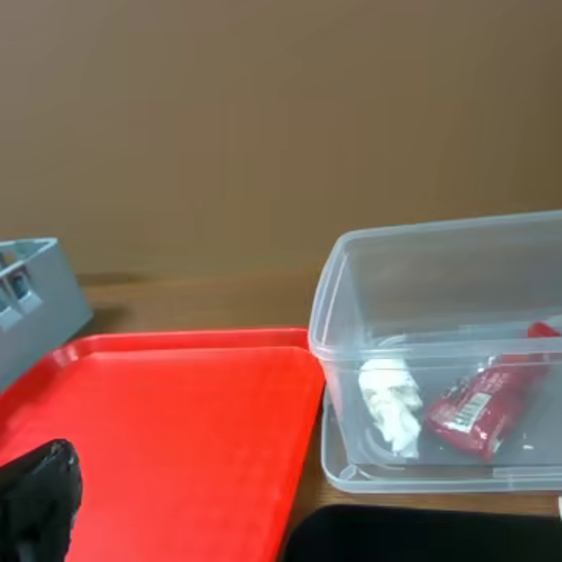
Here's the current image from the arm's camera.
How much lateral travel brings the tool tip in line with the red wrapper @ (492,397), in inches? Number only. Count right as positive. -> 3.7
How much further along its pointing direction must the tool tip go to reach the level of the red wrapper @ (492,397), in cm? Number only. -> 15.6
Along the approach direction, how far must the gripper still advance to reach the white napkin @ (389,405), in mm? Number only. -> 171
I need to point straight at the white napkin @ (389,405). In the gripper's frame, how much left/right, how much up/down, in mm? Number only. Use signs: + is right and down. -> 38, 122
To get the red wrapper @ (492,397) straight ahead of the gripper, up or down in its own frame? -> down
